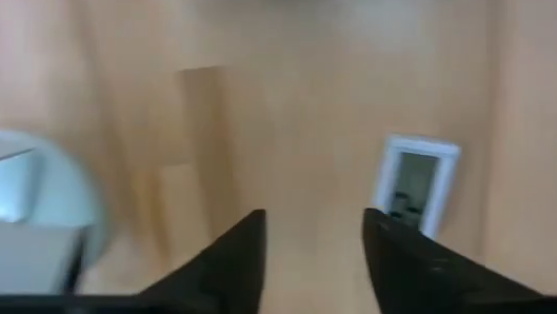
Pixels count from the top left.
Question: Check whether the distance from the camera to the spot at x=273, y=311 is below 170 millimetres.
Answer: no

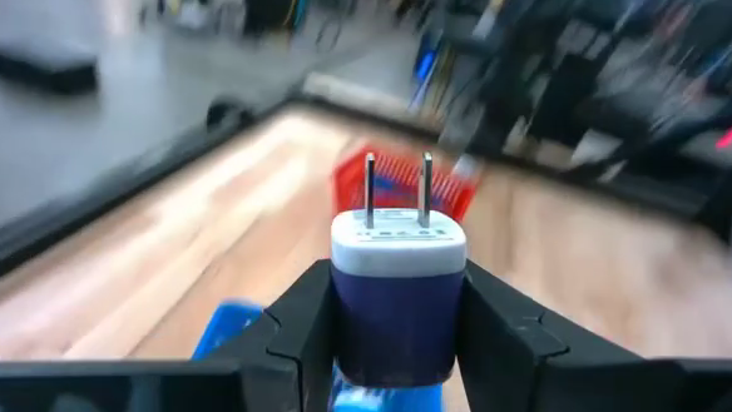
Question: Check whether the distance from the camera to the small plug-in charger located at x=397, y=282 is below 100 millimetres.
Answer: yes

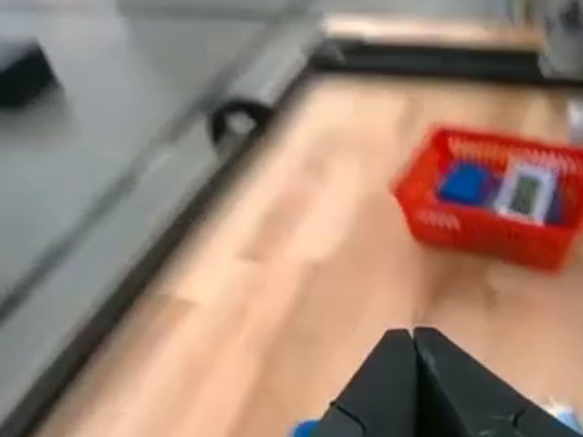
Question: Check whether the distance from the camera to the spot at x=95, y=22 is below 6000 millimetres.
Answer: yes

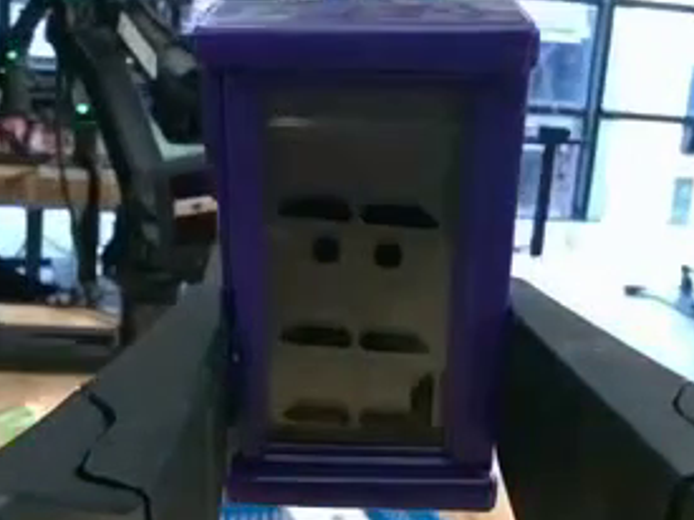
Question: Check whether the distance from the camera to the purple block located at x=359, y=233 is below 50 millimetres.
Answer: no

